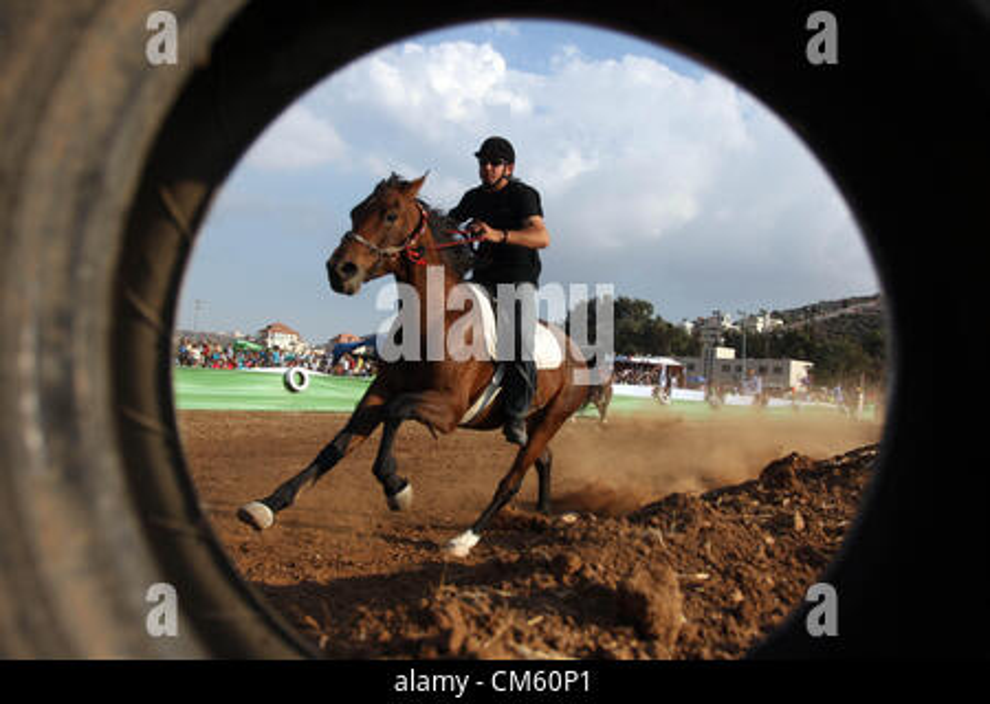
Query: Depth to the rider's boot at (518, 399), please. (Unit: centimeters) Digits only.
Result: 412
Query: How far from the camera would you say the mound of dirt at (603, 577) is, in centimeters? Digits only.
Result: 274
Query: I wonder if the horse at (427, 377) is further away from the camera than point (1, 40).
Result: Yes
Query: Give the depth of point (986, 192) relative to the camera. (Unit: centimeters) Digits only.
Result: 165
